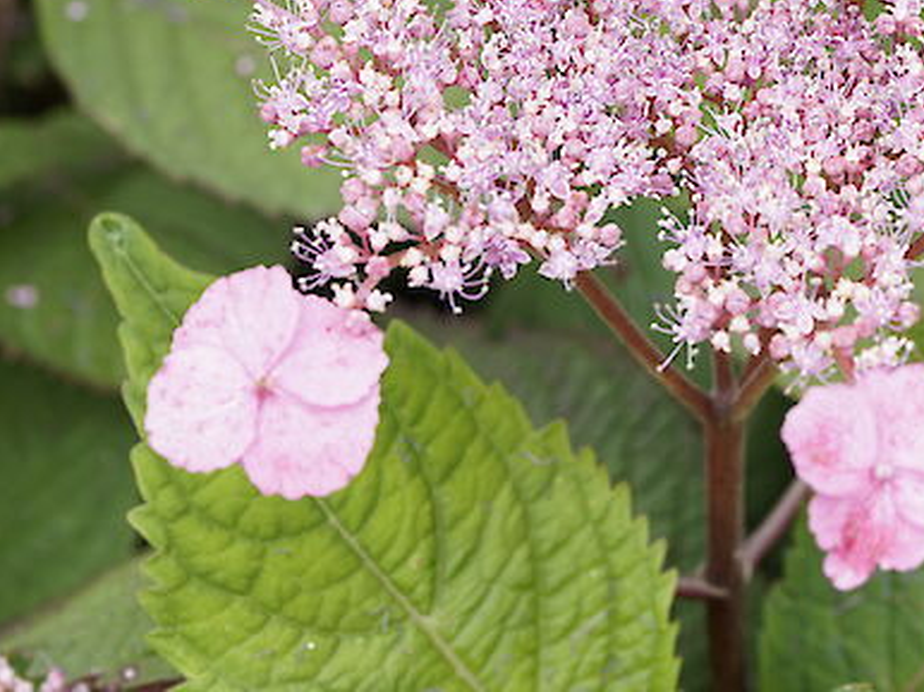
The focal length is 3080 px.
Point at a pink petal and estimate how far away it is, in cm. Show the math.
Pixel: (309, 446)
Opposite edges: (245, 470), (377, 422)
Span in the image = √((377 − 245)² + (470 − 422)²) = 140 px
Real span ≈ 1.4 cm
Depth = focal length × real span / span in the image = 3080 × 1.4 / 140 = 30.8 cm
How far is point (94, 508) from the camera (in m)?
0.475
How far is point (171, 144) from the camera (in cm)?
46.9
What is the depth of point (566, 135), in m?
0.326
